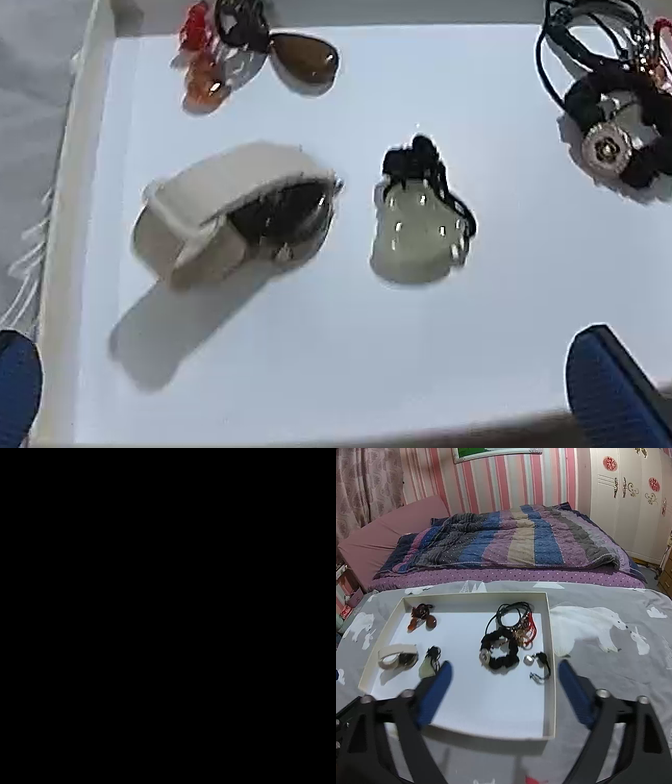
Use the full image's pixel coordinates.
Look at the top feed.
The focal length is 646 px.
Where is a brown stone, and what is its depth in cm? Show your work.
Position in the image: (305, 61)
Opposite edges: (268, 52), (338, 69)
Span in pixels = sqrt((338 - 268)^2 + (69 - 52)^2) = 72 px
Real span: about 3.4 cm
Distance from the camera = focal length * real span / span in pixels = 646 * 3.4 / 72 = 30.5 cm
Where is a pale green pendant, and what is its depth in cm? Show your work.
Position in the image: (410, 239)
Opposite edges: (420, 283), (430, 138)
Span in pixels = sqrt((430 - 420)^2 + (283 - 138)^2) = 145 px
Real span: about 5.8 cm
Distance from the camera = focal length * real span / span in pixels = 646 * 5.8 / 145 = 25.8 cm
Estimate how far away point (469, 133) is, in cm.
28.5
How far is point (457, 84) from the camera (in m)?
0.306
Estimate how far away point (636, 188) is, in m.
0.267
